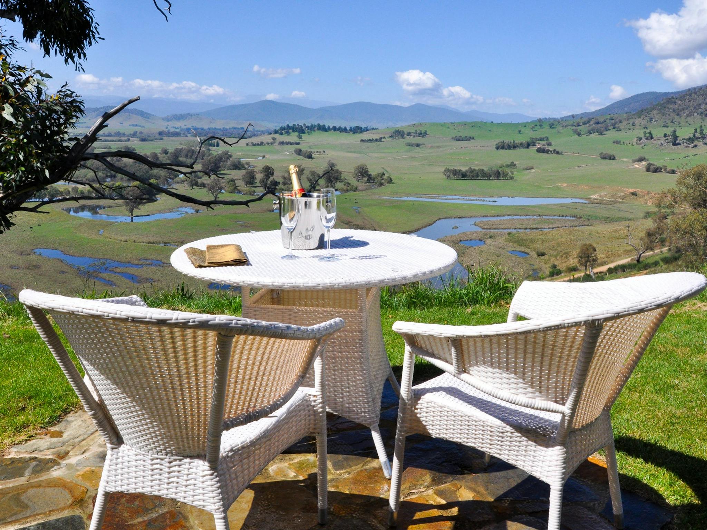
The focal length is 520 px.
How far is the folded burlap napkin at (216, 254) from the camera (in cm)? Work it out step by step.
Edges: (187, 256), (244, 254)
Physical size ≈ 19.9 cm
Size in the image = √((244 − 187)² + (256 − 254)²) = 57 px
Distance from the camera = focal length × physical size ÷ size in the image = 520 × 19.9 ÷ 57 = 181.5 cm
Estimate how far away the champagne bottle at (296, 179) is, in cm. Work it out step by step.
Edges: (294, 164), (299, 197)
Physical size ≈ 13.1 cm
Size in the image = √((299 − 294)² + (197 − 164)²) = 33 px
Distance from the camera = focal length × physical size ÷ size in the image = 520 × 13.1 ÷ 33 = 206.4 cm
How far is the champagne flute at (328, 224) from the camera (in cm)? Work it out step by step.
Edges: (328, 188), (328, 261)
Physical size ≈ 27.6 cm
Size in the image = 261 − 188 = 73 px
Distance from the camera = focal length × physical size ÷ size in the image = 520 × 27.6 ÷ 73 = 196.6 cm
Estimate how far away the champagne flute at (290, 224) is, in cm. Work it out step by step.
Edges: (288, 193), (291, 259)
Physical size ≈ 25.0 cm
Size in the image = √((291 − 288)² + (259 − 193)²) = 66 px
Distance from the camera = focal length × physical size ÷ size in the image = 520 × 25.0 ÷ 66 = 197.0 cm
